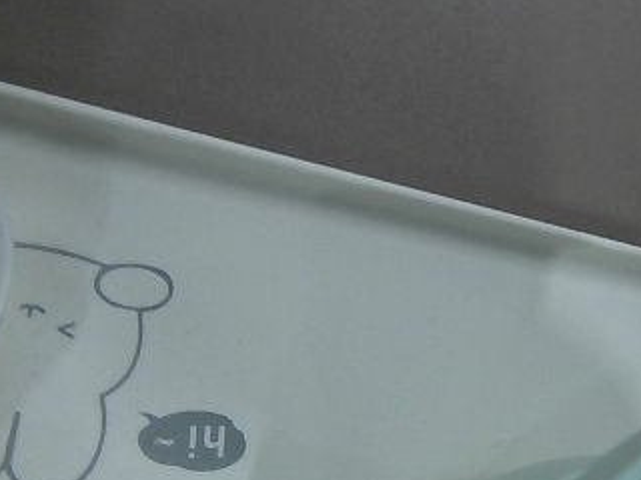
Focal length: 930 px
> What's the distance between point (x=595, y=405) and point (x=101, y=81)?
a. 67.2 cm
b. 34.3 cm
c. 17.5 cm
c
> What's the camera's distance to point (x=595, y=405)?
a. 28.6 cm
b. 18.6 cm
a
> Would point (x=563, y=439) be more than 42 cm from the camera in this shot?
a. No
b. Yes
a
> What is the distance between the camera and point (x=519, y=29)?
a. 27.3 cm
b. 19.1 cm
a
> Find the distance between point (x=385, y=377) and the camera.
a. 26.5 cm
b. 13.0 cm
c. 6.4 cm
a
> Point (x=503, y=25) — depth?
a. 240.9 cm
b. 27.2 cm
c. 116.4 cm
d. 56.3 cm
b
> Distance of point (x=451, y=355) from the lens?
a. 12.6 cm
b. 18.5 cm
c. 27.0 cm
c
